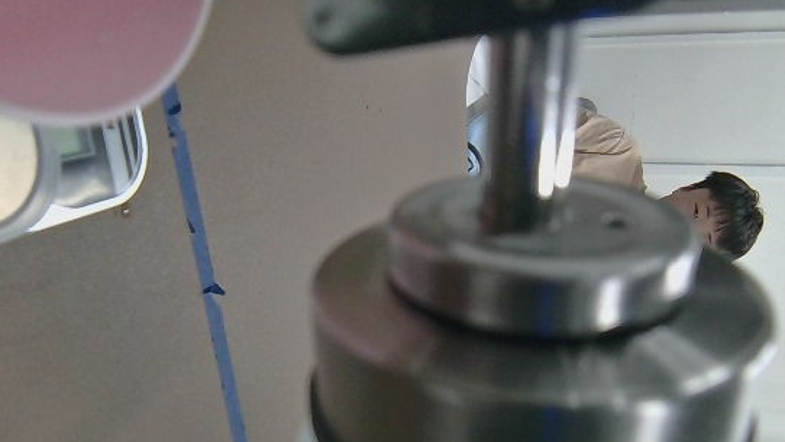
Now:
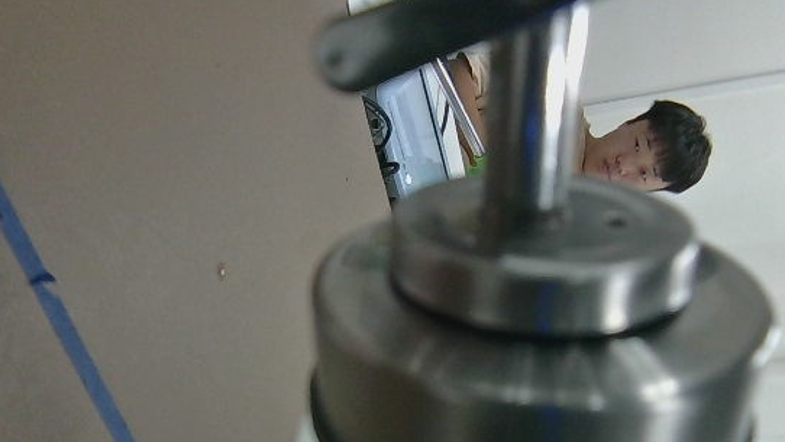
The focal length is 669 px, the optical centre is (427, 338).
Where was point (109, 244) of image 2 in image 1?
[262, 263]
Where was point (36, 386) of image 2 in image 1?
[189, 385]
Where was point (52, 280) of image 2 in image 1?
[219, 292]
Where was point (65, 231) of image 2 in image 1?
[235, 248]
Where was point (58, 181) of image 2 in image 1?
[238, 203]
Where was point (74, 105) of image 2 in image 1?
[261, 135]
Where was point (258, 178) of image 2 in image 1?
[378, 212]
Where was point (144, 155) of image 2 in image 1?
[301, 185]
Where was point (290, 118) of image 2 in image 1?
[412, 158]
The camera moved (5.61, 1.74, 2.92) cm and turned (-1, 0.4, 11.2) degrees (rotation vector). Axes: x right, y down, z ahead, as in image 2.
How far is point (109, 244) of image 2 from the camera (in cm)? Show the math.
In image 1: (262, 263)
Lens distortion: small
With the camera's turn undone = (262, 263) rotated by (1, -0.4, -11.2) degrees = (244, 285)
Shift in x = 244 - 109 = 135 px
Pixels from centre = 244 - 427 = -183 px
Depth = (focal length * move right - pixels from centre * move ahead) / shift = (669 * 5.61 - (-183) * 2.92) / 135 = (3753.09 - (-534.36)) / 135 = 4287.45 / 135 = 31.8 cm
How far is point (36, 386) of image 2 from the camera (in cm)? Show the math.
In image 1: (189, 385)
Lens distortion: small
With the camera's turn undone = (189, 385) rotated by (1, -0.4, -11.2) degrees = (197, 419)
Shift in x = 197 - 36 = 161 px
Pixels from centre = 197 - 427 = -230 px
Depth = (focal length * move right - pixels from centre * move ahead) / shift = (669 * 5.61 - (-230) * 2.92) / 161 = (3753.09 - (-671.6)) / 161 = 4424.69 / 161 = 27.5 cm
